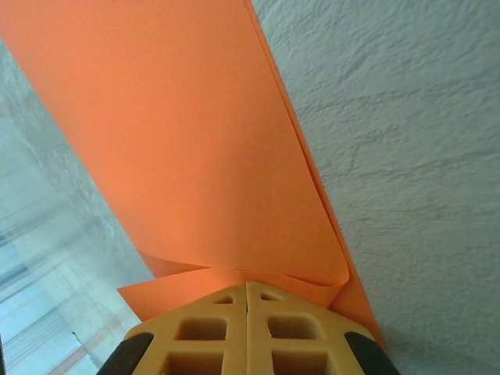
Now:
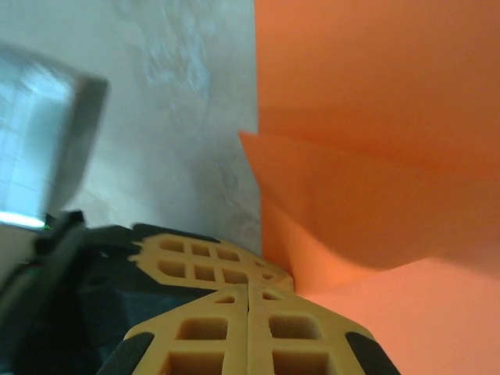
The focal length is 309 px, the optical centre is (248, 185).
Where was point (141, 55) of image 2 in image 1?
[77, 213]
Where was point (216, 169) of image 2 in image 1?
hidden
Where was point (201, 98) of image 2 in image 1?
[118, 242]
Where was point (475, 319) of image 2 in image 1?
out of view
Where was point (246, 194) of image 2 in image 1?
hidden
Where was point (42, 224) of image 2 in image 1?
moved
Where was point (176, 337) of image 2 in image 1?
on the gripper
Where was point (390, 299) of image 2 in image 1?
out of view
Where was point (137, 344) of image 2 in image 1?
on the gripper
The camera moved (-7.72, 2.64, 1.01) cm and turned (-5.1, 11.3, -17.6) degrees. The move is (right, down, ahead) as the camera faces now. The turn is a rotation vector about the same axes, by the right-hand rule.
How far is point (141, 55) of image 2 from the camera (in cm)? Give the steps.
Same point in image 1: (77, 213)
Lens distortion: small
Without the rotation = (77, 213) rotated by (5.1, -11.3, 17.6) degrees = (-10, 117)
Disparity in x = -10 − 141 = -151 px
Pixels from centre = -10 − 248 = -258 px
Depth = (focal length × move right − pixels from centre × move ahead) / disparity = (309 × (-7.72) − (-258) × 1.01) / (-151) = (-2385.48 − (-260.58)) / (-151) = -2124.9 / (-151) = 14.1 cm
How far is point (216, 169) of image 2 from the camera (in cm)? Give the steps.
Same point in image 1: hidden, so can't triangulate
Estimated depth ≈ 13.7 cm
